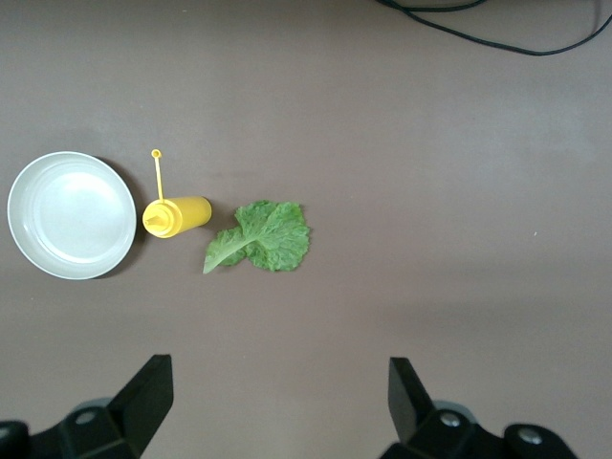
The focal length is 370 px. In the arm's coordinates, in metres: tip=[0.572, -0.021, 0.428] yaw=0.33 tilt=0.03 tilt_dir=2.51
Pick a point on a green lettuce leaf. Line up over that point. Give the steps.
Green lettuce leaf: at (271, 236)
Going straight down, the gripper lands at: (304, 245)
Gap right in the image ≈ -0.051 m
Gap up in the image ≈ 0.015 m
Image right, in the arm's axes = (cos(yaw), sin(yaw)) = (cos(0.33), sin(0.33)) = (0.946, 0.324)
Image up, in the arm's axes = (-sin(yaw), cos(yaw)) = (-0.324, 0.946)
Move = gap right * image right + gap up * image up = -0.051 * (0.946, 0.324) + 0.015 * (-0.324, 0.946) = (-0.053, -0.002) m
Target = tip + move = (0.572, -0.021) + (-0.053, -0.002) = (0.519, -0.023) m
Length of the move = sqrt((-0.053)^2 + (-0.002)^2) = 0.053 m
Lined up already (within 0.02 m)? 0.053 >= 0.02, so no
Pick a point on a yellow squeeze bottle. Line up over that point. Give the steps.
Yellow squeeze bottle: at (168, 217)
Going straight down, the gripper lands at: (304, 245)
Gap right in the image ≈ -0.156 m
Gap up in the image ≈ 0.053 m
Image right, in the arm's axes = (cos(yaw), sin(yaw)) = (cos(0.33), sin(0.33)) = (0.946, 0.324)
Image up, in the arm's axes = (-sin(yaw), cos(yaw)) = (-0.324, 0.946)
Move = gap right * image right + gap up * image up = -0.156 * (0.946, 0.324) + 0.053 * (-0.324, 0.946) = (-0.165, 0.000) m
Target = tip + move = (0.572, -0.021) + (-0.165, 0.000) = (0.407, -0.021) m
Length of the move = sqrt((-0.165)^2 + 0.000^2) = 0.165 m
Lined up already (within 0.02 m)? 0.165 >= 0.02, so no
